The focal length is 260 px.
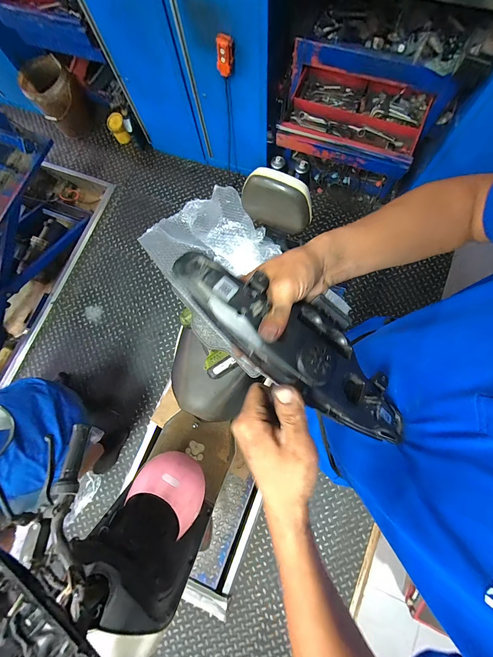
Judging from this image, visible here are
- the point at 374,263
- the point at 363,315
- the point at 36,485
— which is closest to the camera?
the point at 374,263

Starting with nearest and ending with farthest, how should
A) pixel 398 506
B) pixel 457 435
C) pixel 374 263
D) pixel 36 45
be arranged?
pixel 457 435 → pixel 398 506 → pixel 374 263 → pixel 36 45

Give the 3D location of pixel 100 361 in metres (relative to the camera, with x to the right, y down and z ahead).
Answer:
(-0.875, 0.200, 1.582)

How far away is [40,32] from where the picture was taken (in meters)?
1.355

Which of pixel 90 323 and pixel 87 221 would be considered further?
pixel 87 221

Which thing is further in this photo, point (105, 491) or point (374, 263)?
point (105, 491)

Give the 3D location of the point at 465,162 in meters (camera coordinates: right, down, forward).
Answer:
(1.135, -0.861, 1.371)

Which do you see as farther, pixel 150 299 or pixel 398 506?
pixel 150 299

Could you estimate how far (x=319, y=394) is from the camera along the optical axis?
0.282m

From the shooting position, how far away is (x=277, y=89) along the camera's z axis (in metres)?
1.291

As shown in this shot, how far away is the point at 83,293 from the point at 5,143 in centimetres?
77.7

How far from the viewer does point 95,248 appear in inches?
67.44

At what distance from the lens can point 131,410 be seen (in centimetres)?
153.7

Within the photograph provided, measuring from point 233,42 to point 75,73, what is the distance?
3.758 ft

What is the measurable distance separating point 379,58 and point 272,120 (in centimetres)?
56.9

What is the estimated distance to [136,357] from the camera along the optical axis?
1.591 meters

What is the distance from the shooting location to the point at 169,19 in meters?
1.014

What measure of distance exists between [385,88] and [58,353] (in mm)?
2108

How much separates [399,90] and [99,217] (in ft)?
5.748

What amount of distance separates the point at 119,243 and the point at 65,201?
59.1 cm

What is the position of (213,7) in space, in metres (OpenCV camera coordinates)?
(-0.114, -1.120, 0.924)

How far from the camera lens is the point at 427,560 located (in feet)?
0.768

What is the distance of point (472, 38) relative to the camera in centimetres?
88.7
